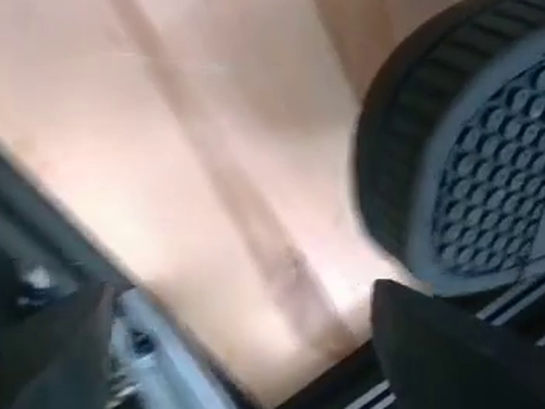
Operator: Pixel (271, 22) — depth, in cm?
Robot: 14.7cm.
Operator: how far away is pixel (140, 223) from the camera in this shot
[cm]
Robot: 16.0cm.
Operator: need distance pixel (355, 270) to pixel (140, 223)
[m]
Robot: 0.096m.
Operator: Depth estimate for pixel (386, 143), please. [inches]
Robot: 4.6in.
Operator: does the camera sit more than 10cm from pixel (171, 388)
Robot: Yes.
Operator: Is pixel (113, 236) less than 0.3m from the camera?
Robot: Yes.
